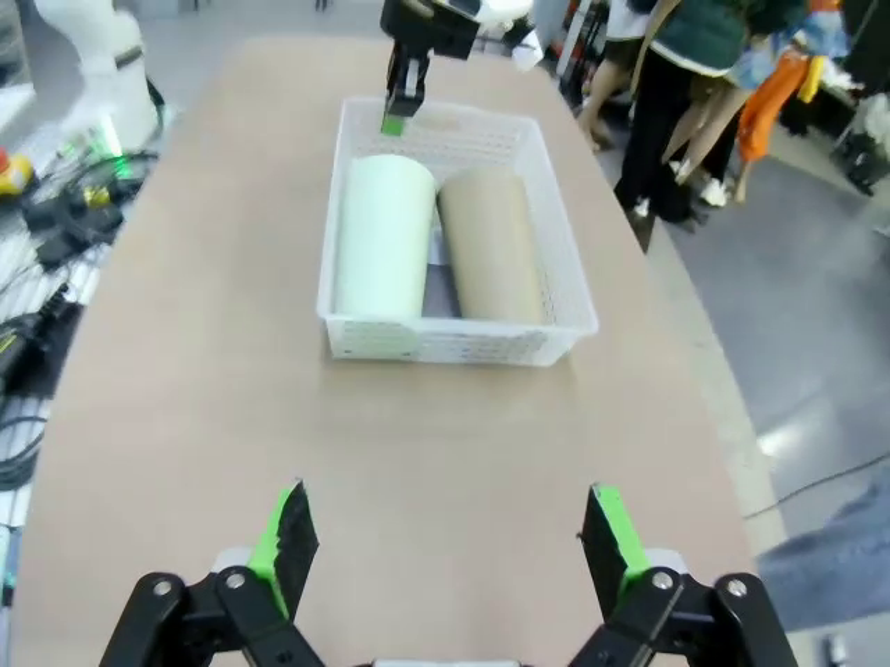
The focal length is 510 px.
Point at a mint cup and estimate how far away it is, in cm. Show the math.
Position in the image: (383, 236)
Opposite edges: (340, 230), (428, 241)
Size in the image = sqrt((428 - 340)^2 + (241 - 230)^2) = 89 px
Actual size ≈ 7.3 cm
Distance = focal length * actual size / size in the image = 510 * 7.3 / 89 = 41.8 cm
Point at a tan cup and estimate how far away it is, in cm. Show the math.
Position in the image: (494, 243)
Opposite edges: (448, 255), (532, 241)
Size in the image = sqrt((532 - 448)^2 + (255 - 241)^2) = 85 px
Actual size ≈ 7.2 cm
Distance = focal length * actual size / size in the image = 510 * 7.2 / 85 = 43.2 cm
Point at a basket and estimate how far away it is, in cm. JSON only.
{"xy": [445, 338], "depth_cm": 38.3}
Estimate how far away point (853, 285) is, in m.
2.340
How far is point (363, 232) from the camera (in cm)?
38.8
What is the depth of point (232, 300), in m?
0.422
